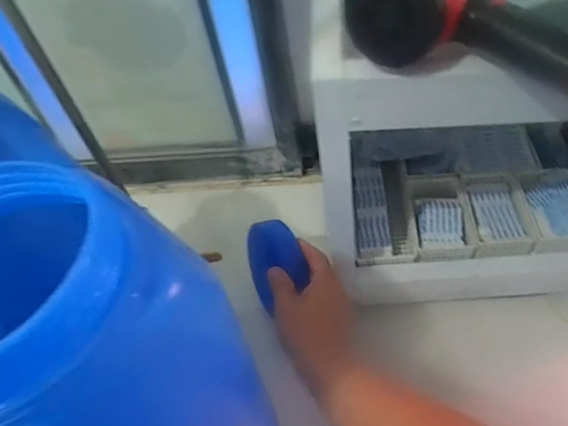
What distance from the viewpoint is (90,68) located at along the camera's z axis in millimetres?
685

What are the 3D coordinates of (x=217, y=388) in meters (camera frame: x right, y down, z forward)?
(-0.040, 0.116, 0.330)

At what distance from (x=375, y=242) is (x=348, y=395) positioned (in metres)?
0.224

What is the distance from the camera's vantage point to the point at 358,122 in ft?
1.264

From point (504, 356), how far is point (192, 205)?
51.5 cm

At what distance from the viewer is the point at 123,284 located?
21.9 centimetres

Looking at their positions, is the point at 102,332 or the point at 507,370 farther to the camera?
the point at 507,370

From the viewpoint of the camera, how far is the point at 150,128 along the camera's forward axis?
761mm

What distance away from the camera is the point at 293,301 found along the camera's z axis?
1.619 feet

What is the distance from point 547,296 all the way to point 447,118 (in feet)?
1.113

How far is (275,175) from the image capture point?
0.814 meters

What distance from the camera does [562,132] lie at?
66.5cm

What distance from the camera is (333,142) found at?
40.4 cm

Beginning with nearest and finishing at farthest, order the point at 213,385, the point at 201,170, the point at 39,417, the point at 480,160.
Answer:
the point at 39,417, the point at 213,385, the point at 480,160, the point at 201,170

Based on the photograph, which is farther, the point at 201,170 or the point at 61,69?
the point at 201,170

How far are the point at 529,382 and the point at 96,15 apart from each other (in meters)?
0.682

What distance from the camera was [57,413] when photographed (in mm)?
210

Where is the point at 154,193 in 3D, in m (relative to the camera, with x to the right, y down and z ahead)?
(-0.194, -0.029, 0.808)

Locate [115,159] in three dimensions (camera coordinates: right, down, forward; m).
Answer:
(-0.247, -0.081, 0.791)

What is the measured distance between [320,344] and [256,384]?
0.089m

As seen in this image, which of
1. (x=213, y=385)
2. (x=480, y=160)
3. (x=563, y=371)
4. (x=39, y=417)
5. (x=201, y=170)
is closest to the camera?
(x=39, y=417)

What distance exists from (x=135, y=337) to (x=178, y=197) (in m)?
0.586

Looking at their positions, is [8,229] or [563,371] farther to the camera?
[563,371]
